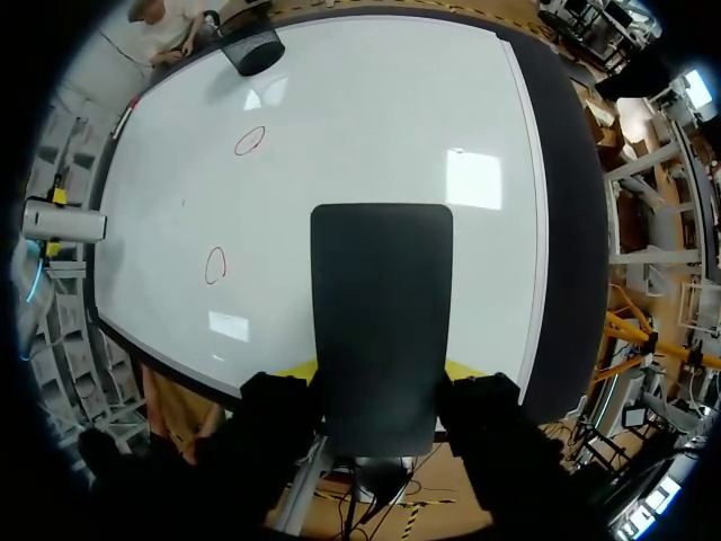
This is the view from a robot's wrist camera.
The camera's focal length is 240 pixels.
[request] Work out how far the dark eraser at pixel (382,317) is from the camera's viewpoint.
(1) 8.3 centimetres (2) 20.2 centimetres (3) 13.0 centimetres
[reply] 1
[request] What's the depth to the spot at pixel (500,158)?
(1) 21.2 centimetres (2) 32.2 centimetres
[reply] 1
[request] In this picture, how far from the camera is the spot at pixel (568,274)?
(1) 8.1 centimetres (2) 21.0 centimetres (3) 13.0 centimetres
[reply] 2
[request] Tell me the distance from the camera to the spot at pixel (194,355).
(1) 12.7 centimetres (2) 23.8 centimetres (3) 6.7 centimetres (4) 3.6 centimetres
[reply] 2
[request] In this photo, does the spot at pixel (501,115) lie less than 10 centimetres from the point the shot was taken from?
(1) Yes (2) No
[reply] 2
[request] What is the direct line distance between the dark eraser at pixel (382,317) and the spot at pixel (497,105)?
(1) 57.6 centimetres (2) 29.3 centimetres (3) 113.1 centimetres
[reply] 2
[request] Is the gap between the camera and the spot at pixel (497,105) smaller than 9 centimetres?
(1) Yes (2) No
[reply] 2
